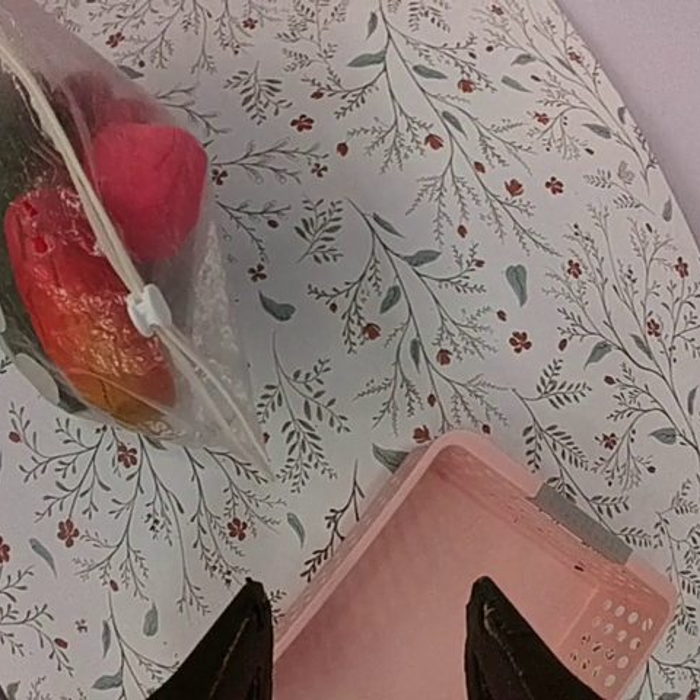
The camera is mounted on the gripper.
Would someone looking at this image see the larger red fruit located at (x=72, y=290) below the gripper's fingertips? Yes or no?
No.
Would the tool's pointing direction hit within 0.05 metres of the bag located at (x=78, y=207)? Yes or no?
No.
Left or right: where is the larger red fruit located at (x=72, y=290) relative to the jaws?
Left.
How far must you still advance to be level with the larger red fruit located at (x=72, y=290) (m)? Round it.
0.09 metres.
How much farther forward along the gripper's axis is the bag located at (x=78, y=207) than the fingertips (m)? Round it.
0.10 metres.
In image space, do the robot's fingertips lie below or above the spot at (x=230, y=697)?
Above.
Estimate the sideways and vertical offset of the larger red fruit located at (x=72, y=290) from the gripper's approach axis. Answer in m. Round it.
0.11 metres left, then 0.04 metres up.
